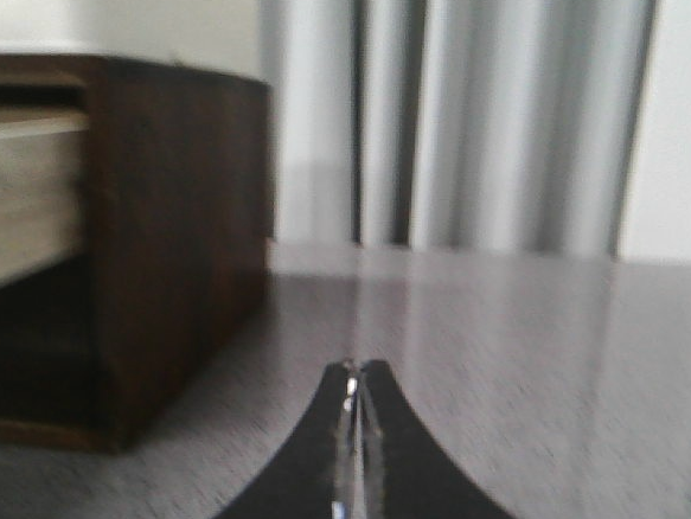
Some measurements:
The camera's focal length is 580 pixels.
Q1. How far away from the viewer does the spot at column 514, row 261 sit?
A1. 713 mm.

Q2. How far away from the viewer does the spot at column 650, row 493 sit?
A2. 293 mm.

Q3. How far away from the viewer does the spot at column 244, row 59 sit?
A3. 458 mm.

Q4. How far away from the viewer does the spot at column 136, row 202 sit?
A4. 303 mm.

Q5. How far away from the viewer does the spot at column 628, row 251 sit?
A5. 738 mm.

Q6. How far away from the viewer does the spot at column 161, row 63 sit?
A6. 321 mm.

